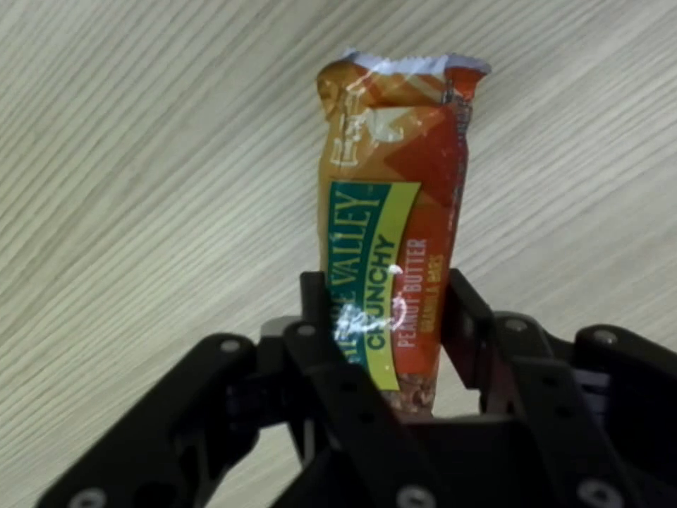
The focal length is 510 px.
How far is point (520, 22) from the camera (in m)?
0.206
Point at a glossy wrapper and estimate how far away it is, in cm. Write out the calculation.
Location: (397, 101)
Endpoints: (318, 217), (453, 240)
Span in pixels = √((453 − 318)² + (240 − 217)²) = 137 px
Real span ≈ 3.9 cm
Depth = focal length × real span ÷ span in pixels = 510 × 3.9 ÷ 137 = 14.5 cm
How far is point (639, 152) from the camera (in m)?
0.223
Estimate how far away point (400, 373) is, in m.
0.157
